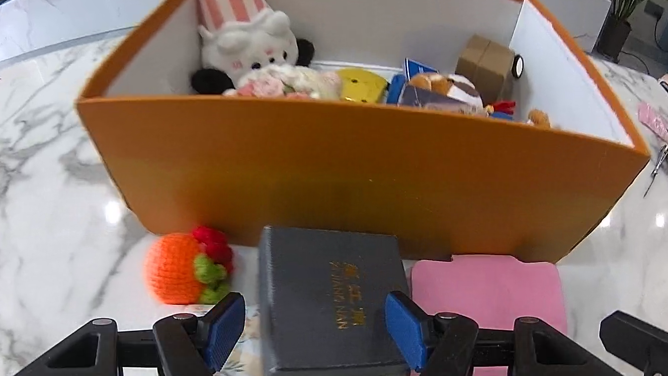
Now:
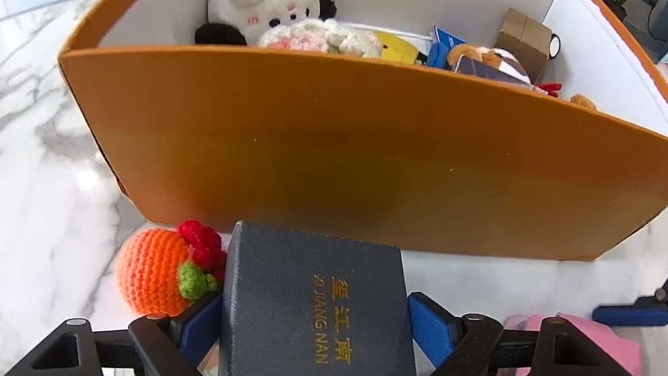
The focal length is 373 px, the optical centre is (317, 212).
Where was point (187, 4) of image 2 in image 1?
[183, 53]
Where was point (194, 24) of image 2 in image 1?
[190, 70]
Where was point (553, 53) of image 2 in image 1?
[518, 73]
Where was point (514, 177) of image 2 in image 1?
[431, 183]
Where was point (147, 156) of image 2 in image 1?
[143, 177]
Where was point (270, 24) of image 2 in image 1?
[252, 67]
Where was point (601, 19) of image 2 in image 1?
[554, 35]
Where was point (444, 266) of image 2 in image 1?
hidden
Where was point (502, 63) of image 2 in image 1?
[452, 89]
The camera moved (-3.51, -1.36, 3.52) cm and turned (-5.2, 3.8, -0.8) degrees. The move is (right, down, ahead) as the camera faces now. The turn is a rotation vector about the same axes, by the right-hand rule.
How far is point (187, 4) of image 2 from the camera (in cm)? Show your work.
Same point in image 1: (183, 53)
Lens distortion: too large to triangulate
Depth by eye ≈ 19.4 cm
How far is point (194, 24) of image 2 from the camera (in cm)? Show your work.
Same point in image 1: (190, 70)
Lens distortion: too large to triangulate
Depth by eye ≈ 21.3 cm
